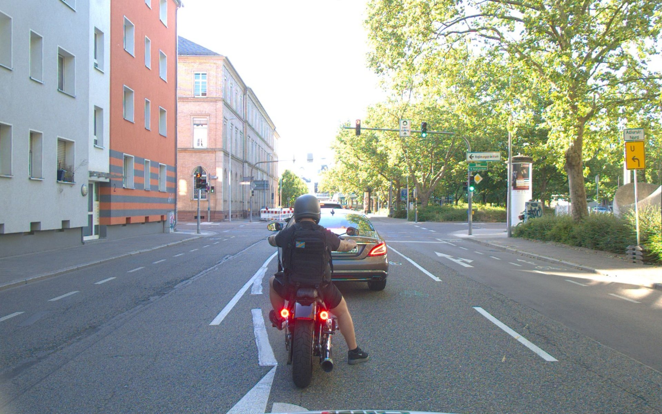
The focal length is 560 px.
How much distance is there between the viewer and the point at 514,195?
32.3 metres

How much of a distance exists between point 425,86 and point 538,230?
750 cm

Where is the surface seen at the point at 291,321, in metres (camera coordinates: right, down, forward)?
(-0.43, 1.06, 5.29)

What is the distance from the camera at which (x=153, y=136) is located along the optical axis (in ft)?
88.6

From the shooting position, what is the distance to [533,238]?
24016 mm

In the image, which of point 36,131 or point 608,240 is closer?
point 36,131

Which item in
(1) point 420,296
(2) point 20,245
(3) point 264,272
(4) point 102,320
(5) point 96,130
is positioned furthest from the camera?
(5) point 96,130

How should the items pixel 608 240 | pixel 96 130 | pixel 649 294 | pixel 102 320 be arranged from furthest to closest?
pixel 96 130
pixel 608 240
pixel 649 294
pixel 102 320

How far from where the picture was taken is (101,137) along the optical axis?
21.3 meters

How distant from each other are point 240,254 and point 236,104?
1610 inches

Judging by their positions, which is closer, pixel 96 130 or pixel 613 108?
pixel 96 130

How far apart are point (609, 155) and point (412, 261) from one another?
608 inches

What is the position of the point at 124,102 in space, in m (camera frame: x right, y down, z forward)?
(-8.86, -4.03, 23.26)

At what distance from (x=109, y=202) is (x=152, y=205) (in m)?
5.09

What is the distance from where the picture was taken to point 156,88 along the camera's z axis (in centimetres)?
2758

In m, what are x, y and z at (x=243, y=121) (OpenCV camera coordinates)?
(-9.99, -8.39, 59.91)

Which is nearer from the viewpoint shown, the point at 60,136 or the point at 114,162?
the point at 60,136

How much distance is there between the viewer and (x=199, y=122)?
48317 millimetres

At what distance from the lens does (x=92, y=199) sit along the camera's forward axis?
69.5 feet

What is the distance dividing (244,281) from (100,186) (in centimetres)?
1281

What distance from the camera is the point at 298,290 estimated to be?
15.9 ft

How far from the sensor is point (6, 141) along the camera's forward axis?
588 inches

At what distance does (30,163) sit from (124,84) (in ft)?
26.4
